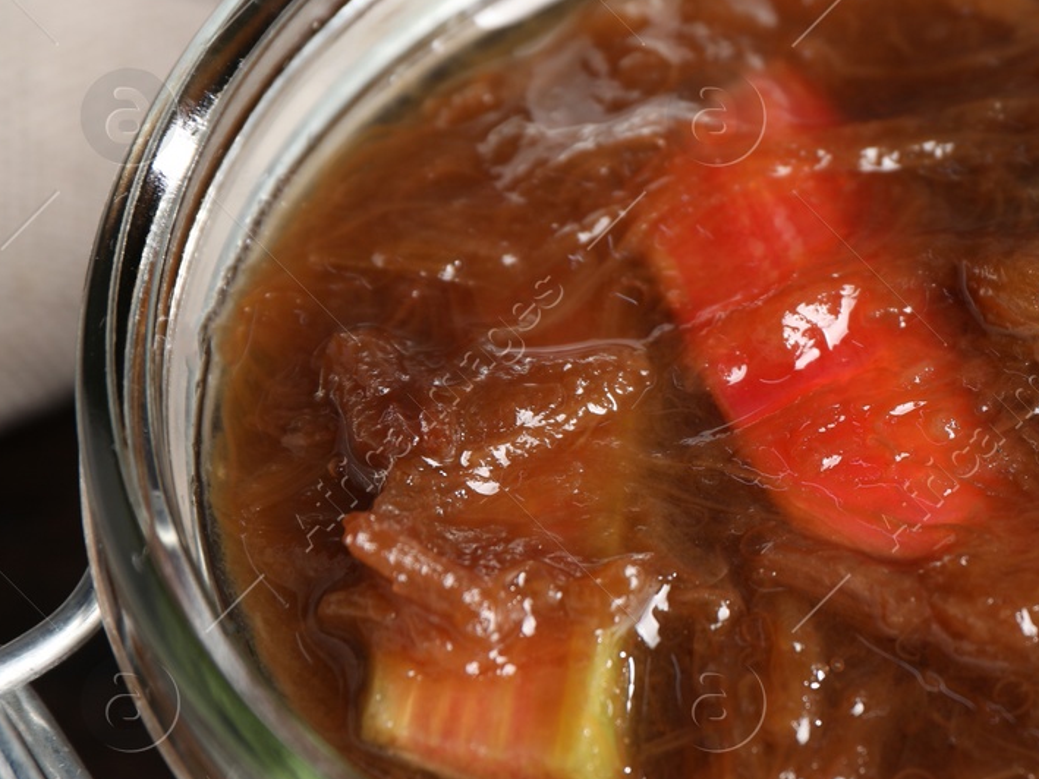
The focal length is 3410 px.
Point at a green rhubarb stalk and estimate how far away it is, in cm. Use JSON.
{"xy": [506, 719], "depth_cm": 16.7}
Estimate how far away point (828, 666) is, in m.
0.168
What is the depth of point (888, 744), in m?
0.167
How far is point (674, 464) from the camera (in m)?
0.175
